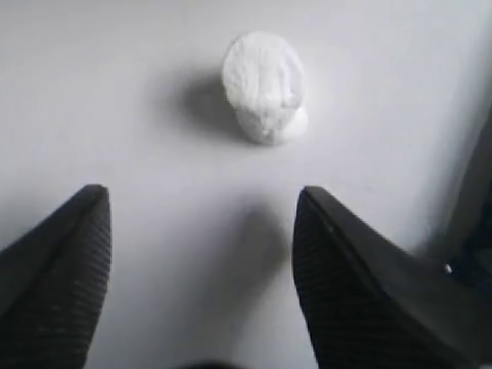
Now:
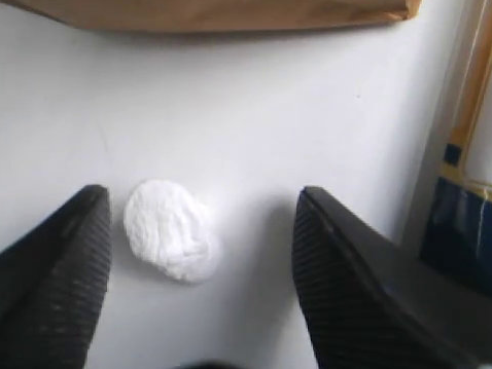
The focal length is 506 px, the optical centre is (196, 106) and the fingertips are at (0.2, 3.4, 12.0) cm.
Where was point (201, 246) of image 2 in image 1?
[298, 100]
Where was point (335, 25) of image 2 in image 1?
out of view
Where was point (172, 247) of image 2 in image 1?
[271, 95]
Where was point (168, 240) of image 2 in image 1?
[267, 89]
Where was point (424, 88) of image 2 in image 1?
out of view
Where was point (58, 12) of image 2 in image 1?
out of view
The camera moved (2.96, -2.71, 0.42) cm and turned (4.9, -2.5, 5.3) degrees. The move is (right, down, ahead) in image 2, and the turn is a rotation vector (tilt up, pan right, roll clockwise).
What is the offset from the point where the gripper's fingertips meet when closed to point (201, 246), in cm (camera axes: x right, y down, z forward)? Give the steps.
In image 1: (298, 100)
Lens distortion: small
Without the rotation = (298, 100) rotated by (-4.9, 2.5, -5.3) degrees = (322, 133)
Parallax in x = 322 - 201 = 121 px
Pixels from centre = 322 - 196 = 126 px
Depth = (focal length × move right - pixels from centre × move ahead) / parallax = (506 × 2.96 - 126 × 0.42) / 121 = (1497.76 - 52.92) / 121 = 1444.84 / 121 = 11.9 cm
Right of the camera = (x - centre x) × depth / focal length = (201 - 196) × 11.9 / 506 = 0.1 cm
Down from the camera = (y - centre y) × depth / focal length = (246 - 106) × 11.9 / 506 = 3.3 cm
Offset = (right, down, depth) - fingertips = (0.1, 3.3, 11.9) - (0.2, 3.4, 12.0) = (-0.1, -0.1, -0.1) cm
Would the fingertips close on that exact spot? yes
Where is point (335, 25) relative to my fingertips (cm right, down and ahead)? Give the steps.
In image 1: out of view, so can't triangulate
Depth by eye ≈ 12.6 cm
Right of the camera = (x - centre x) × depth / focal length = (335 - 196) × 12.6 / 506 = 3.5 cm
Down from the camera = (y - centre y) × depth / focal length = (25 - 106) × 12.6 / 506 = -2.0 cm
Offset = (right, down, depth) - fingertips = (3.5, -2.0, 12.6) - (0.2, 3.4, 12.0) = (3.3, -5.4, 0.6) cm
Would the fingertips close on that exact spot? no
